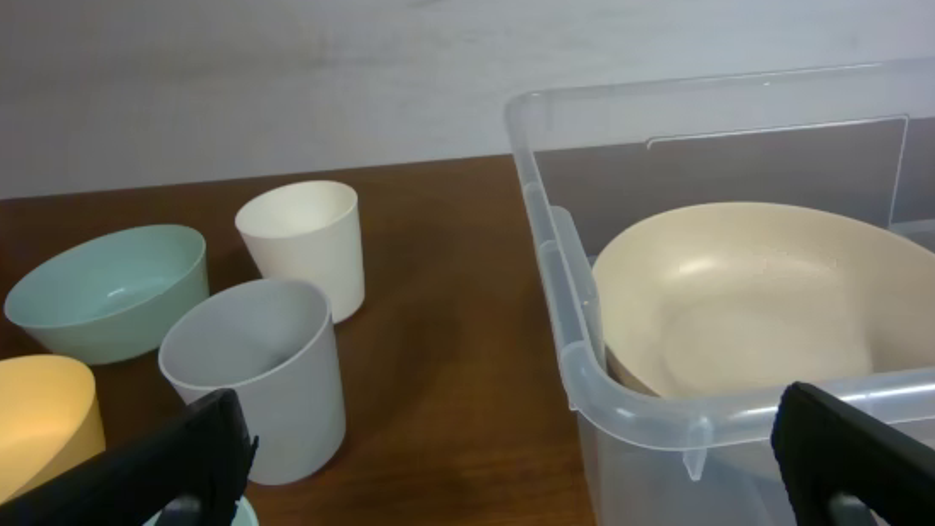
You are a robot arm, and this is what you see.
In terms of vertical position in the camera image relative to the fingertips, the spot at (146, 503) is further down.
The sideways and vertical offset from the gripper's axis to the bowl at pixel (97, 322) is 253 millimetres to the left and 128 millimetres down.
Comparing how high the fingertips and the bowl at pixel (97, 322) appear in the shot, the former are lower.
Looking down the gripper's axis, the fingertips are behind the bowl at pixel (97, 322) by 198 millimetres.
